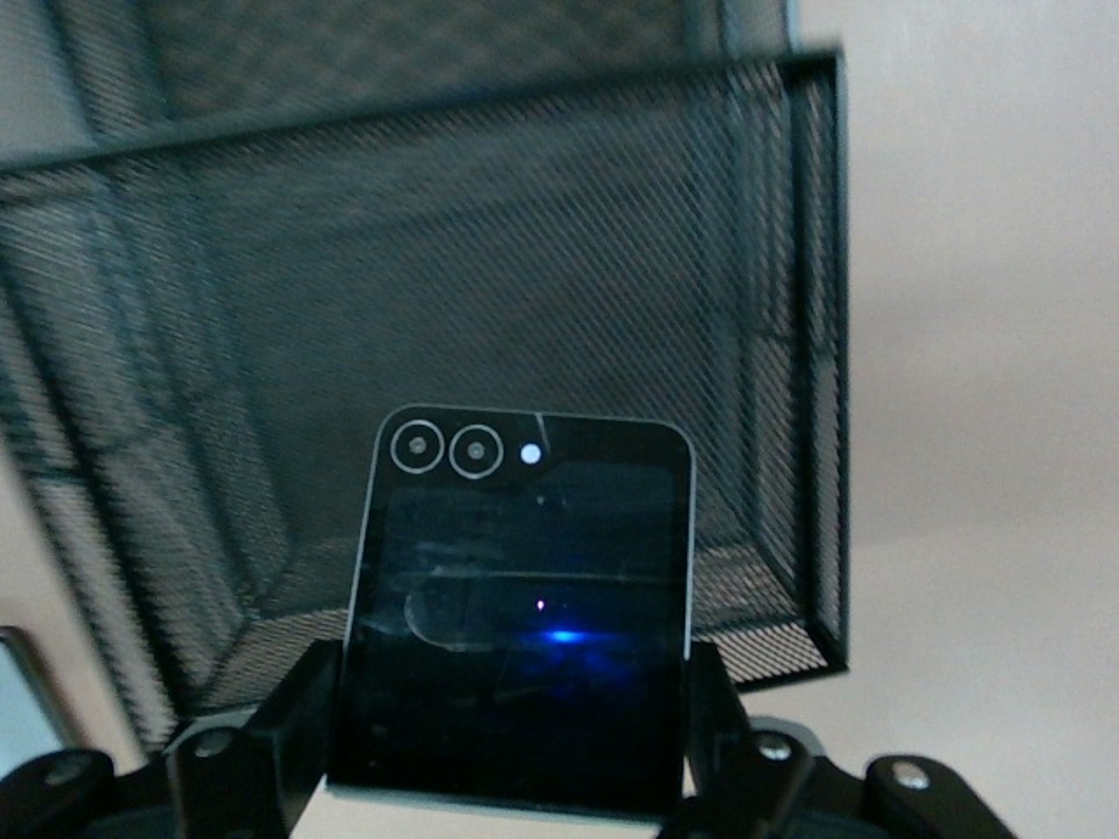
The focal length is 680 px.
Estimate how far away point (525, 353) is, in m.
0.35
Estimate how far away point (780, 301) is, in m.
0.24
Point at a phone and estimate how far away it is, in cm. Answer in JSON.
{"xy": [514, 656], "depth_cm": 14.5}
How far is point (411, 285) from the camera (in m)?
0.33
